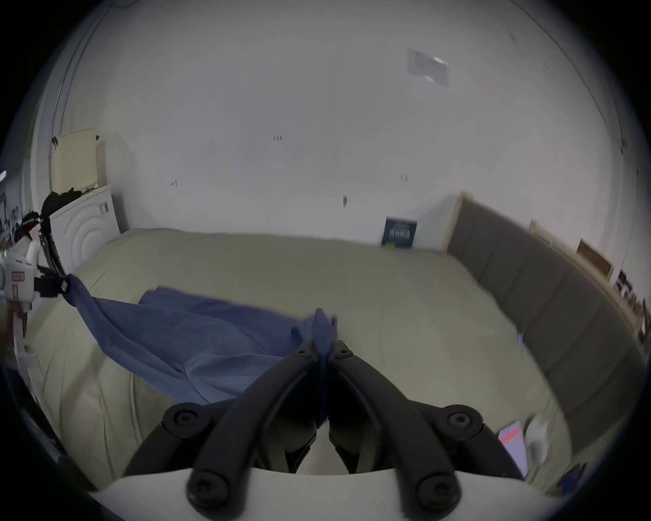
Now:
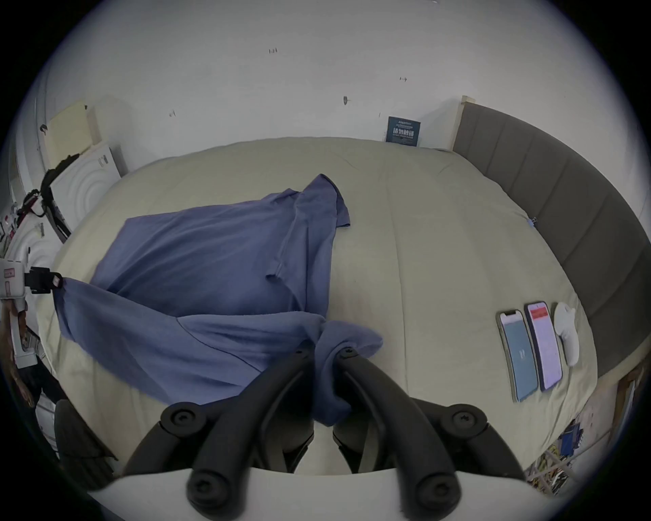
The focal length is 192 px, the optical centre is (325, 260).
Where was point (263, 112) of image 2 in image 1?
[264, 203]
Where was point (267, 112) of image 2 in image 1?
[267, 204]
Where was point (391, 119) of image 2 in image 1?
[388, 221]
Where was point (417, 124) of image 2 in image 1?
[414, 225]
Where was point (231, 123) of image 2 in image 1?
[231, 209]
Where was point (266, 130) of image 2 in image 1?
[265, 222]
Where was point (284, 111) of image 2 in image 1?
[284, 206]
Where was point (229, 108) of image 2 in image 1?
[231, 192]
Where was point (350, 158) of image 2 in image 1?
[345, 284]
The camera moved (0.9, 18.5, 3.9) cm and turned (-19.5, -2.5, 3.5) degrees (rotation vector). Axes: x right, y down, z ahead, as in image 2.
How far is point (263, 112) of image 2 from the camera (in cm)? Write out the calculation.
Same point in image 1: (264, 203)
Lens distortion: too large to triangulate
Depth ≈ 74.7 cm
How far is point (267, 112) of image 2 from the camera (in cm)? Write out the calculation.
Same point in image 1: (267, 204)
Lens distortion: too large to triangulate
Depth ≈ 74.9 cm
